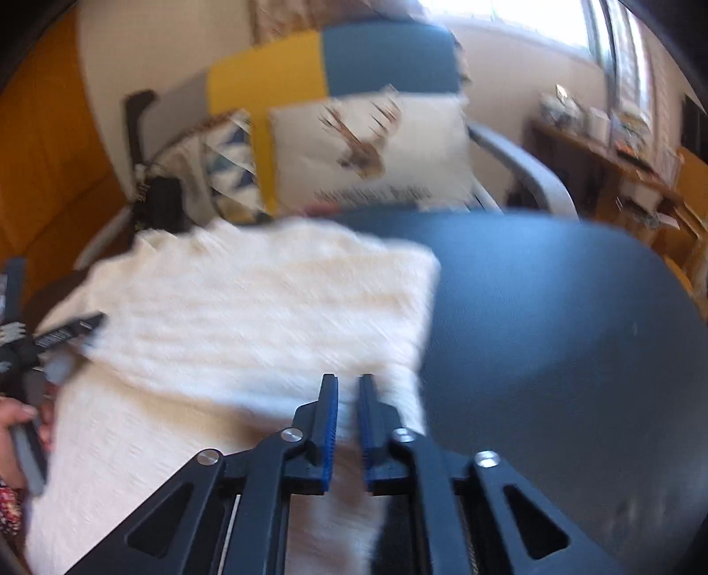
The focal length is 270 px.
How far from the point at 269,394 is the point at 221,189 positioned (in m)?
0.707

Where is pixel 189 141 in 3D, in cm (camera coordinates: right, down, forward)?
(-46.8, -49.6, 59.2)

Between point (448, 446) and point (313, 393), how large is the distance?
7.1cm

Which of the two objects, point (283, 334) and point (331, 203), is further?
point (331, 203)

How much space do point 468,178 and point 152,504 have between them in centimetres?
74.9

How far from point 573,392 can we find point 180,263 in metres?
0.350

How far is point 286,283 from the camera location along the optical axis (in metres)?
0.199

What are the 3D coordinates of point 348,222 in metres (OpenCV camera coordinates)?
(0.000, -0.088, 0.267)

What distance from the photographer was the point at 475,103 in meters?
0.717

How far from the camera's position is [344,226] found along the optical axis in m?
0.262

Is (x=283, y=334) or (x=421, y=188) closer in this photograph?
(x=283, y=334)

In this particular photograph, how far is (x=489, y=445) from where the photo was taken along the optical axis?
10.7 cm

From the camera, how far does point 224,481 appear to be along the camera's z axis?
0.202 ft

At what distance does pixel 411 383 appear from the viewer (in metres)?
0.124

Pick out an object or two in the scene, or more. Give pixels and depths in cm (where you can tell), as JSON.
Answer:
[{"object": "sweater", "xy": [266, 310], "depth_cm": 18.3}, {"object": "wooden shelf", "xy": [606, 159]}]

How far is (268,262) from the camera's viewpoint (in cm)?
22.2

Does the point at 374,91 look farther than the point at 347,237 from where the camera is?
Yes

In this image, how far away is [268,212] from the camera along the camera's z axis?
752 mm
